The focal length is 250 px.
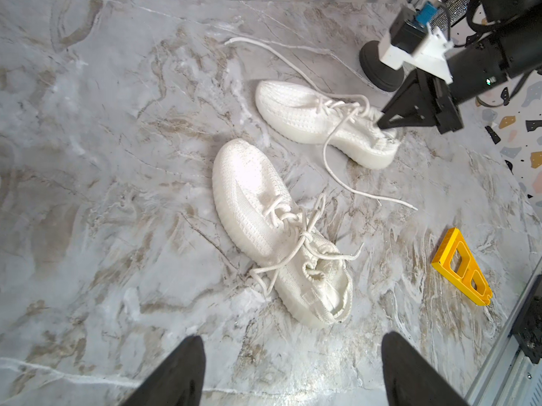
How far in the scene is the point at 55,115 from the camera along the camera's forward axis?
28.5 cm

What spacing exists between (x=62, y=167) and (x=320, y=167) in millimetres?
311

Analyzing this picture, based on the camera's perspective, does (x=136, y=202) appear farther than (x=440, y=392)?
Yes

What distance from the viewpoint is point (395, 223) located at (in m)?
0.408

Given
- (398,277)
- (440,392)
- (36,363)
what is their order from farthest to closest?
(398,277)
(36,363)
(440,392)

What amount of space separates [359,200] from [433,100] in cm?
16.5

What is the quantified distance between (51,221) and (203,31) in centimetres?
30.9

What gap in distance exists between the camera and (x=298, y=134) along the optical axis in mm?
375

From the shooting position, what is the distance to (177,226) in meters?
0.292

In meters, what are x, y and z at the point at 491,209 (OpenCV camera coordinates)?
(0.500, 0.014, 0.522)

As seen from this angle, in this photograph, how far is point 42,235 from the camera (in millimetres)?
251

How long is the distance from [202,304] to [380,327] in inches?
9.61

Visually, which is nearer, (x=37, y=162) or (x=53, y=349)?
(x=53, y=349)

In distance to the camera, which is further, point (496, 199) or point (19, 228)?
point (496, 199)

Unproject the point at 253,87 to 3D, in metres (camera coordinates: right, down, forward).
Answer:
(-0.025, -0.166, 0.390)

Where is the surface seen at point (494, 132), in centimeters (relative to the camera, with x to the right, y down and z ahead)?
(62.9, -18.6, 64.8)

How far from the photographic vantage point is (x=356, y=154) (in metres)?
0.391

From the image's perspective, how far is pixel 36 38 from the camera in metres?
0.304

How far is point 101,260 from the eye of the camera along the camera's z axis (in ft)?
0.850

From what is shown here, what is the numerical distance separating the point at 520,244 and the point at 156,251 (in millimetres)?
735

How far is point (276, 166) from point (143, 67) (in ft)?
0.675

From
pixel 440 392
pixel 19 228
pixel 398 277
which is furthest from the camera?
pixel 398 277

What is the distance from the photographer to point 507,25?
0.247 metres
